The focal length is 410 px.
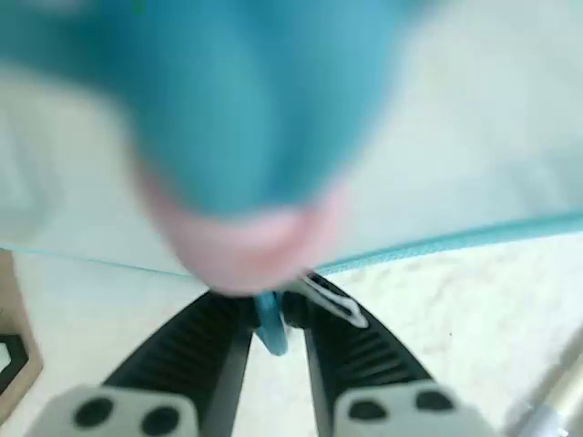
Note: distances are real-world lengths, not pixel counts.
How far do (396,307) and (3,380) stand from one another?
0.20m

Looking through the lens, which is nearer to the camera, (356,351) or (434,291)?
(356,351)

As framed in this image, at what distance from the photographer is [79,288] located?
0.20 metres

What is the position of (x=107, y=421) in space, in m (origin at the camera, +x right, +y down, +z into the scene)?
(-0.032, 0.034, 0.069)

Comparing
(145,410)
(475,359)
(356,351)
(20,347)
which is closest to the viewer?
(145,410)

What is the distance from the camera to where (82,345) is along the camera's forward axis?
19.6cm

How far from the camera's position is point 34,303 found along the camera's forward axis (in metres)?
0.20

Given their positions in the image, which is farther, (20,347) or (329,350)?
(20,347)

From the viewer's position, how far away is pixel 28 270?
0.20 m

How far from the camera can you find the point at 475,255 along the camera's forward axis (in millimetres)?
249

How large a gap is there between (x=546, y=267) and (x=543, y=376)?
65 millimetres

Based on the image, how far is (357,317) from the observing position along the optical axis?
0.11 metres

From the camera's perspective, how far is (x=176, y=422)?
0.07 meters

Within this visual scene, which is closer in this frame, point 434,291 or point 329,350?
point 329,350

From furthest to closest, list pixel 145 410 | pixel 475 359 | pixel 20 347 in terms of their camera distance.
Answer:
pixel 475 359 > pixel 20 347 > pixel 145 410

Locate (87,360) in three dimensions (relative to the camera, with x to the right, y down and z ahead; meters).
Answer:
(-0.100, 0.067, 0.195)

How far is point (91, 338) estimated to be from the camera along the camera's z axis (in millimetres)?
198

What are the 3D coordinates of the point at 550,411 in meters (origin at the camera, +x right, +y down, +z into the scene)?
(0.141, 0.108, 0.230)

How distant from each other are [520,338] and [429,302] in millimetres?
58

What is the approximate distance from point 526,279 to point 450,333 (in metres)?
0.06

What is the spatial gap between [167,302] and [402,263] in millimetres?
131

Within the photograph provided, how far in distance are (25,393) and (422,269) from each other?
0.21m

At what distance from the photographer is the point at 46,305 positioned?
0.653 ft
